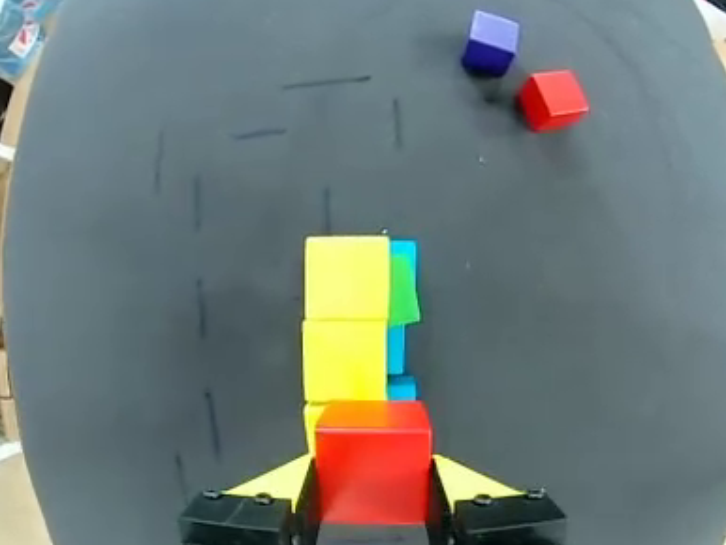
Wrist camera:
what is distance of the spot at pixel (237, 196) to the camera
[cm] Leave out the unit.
23.9
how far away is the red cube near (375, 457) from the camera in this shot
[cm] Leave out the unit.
9.6
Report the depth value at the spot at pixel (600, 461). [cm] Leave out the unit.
21.4
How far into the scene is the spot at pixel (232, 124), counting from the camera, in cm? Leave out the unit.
24.3
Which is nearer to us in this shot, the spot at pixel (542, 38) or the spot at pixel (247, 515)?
spot at pixel (247, 515)
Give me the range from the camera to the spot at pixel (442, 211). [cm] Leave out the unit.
23.2
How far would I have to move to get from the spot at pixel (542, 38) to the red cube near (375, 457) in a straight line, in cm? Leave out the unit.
30.1
